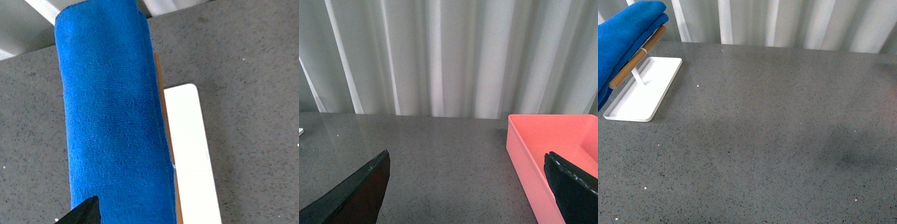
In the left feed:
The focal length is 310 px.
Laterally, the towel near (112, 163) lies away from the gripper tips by 7.2 cm left.
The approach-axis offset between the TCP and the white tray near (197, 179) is 23.8 cm.
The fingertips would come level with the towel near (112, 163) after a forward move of 12.6 cm.
